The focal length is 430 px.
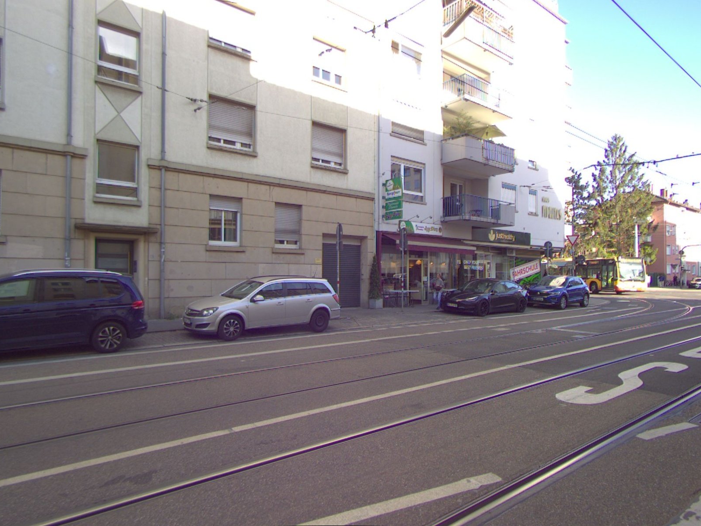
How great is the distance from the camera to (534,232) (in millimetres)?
27717

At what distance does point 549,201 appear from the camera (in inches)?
1140

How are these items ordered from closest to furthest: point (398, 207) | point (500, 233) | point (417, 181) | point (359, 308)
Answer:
point (359, 308) → point (398, 207) → point (417, 181) → point (500, 233)

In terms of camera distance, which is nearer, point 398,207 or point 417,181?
point 398,207

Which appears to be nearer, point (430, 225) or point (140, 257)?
point (140, 257)

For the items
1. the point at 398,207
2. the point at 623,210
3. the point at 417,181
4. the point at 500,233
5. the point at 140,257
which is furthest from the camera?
the point at 623,210

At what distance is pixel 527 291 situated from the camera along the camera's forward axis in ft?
70.3

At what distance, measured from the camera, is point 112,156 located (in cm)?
1744

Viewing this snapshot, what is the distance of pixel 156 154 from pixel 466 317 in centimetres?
1135

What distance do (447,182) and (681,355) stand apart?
56.6 feet

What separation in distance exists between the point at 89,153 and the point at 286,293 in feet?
22.3

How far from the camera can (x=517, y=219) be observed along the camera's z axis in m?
26.4

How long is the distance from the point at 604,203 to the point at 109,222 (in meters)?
67.8

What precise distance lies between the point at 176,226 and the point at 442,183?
1497cm

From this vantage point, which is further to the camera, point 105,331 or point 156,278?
point 156,278

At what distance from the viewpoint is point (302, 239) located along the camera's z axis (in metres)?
16.5

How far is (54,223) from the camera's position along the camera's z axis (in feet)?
37.3

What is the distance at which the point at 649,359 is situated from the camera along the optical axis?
296 inches

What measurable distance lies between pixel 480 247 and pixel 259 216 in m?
14.5

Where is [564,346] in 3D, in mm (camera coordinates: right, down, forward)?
(4289, 1600, 8813)

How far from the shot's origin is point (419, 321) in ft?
45.7

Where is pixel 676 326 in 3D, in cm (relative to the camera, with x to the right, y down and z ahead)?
(895, 167, 1218)

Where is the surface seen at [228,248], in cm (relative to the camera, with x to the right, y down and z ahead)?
(-418, -46, 1456)
